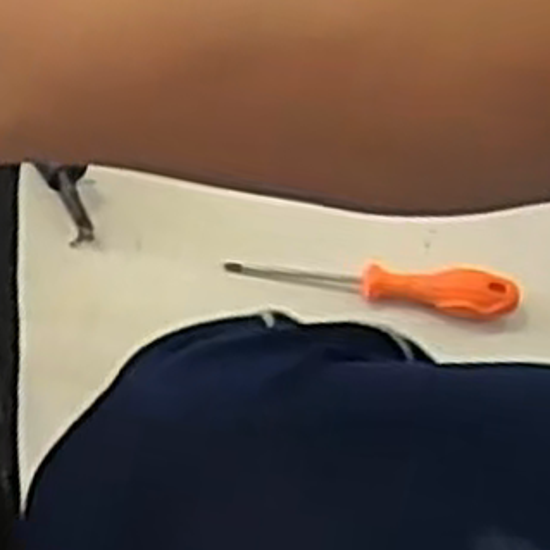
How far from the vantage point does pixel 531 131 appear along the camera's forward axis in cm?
32.4

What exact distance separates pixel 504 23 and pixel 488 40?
0.034 ft

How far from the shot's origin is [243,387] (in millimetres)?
352

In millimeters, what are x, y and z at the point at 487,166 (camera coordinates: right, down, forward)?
(54, -28, 327)

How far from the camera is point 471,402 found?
399mm

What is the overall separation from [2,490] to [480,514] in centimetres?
14.4

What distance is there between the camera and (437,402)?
0.389 meters

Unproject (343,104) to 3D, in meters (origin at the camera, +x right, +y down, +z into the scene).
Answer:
(0.015, -0.037, 0.276)

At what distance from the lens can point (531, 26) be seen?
0.308 m

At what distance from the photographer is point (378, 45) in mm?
281

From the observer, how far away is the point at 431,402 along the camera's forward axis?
1.274 ft

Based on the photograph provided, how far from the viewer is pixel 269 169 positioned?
0.957 feet

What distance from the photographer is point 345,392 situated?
0.364 metres

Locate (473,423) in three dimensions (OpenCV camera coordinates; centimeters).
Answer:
(5.9, 4.4, 38.8)
